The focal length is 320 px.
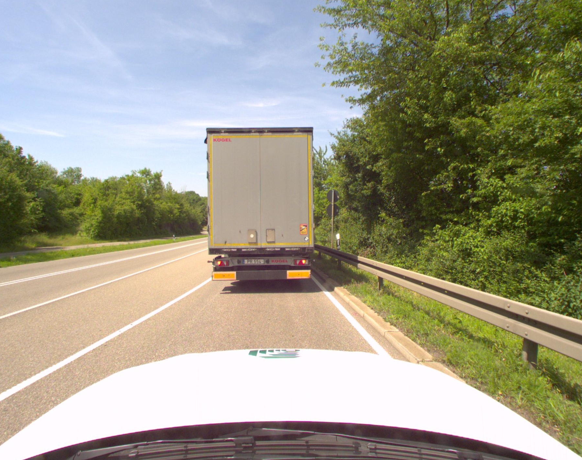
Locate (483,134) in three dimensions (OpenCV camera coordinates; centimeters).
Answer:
(320, -158, 553)

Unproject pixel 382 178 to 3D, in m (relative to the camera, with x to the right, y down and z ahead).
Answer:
(3.89, -2.18, 14.02)

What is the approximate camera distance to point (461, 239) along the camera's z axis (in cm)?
800

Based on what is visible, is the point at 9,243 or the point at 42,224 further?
the point at 42,224

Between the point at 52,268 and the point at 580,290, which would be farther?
the point at 52,268

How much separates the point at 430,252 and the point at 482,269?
2.31 m

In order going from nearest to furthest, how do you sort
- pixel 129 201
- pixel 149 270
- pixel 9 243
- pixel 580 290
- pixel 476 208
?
pixel 580 290, pixel 476 208, pixel 149 270, pixel 9 243, pixel 129 201

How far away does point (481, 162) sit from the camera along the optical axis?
8.21 m

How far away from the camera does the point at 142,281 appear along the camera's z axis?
9254 mm

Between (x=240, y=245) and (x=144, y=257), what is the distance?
42.9 ft

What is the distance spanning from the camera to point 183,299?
6845 mm

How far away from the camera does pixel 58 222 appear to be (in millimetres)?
44721

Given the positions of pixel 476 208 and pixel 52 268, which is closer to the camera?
pixel 476 208

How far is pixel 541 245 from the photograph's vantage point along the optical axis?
6.36 m

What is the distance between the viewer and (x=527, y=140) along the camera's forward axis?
17.2ft

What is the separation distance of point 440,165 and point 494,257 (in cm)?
383

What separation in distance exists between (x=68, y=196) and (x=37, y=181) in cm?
2334

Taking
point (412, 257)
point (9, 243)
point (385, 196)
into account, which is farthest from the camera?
point (9, 243)

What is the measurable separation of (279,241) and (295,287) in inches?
50.9

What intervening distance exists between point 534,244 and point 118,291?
919cm

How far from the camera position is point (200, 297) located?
23.3ft

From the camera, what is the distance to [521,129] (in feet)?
17.9

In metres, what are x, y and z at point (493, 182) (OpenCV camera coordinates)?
(4.65, -1.10, 7.66)
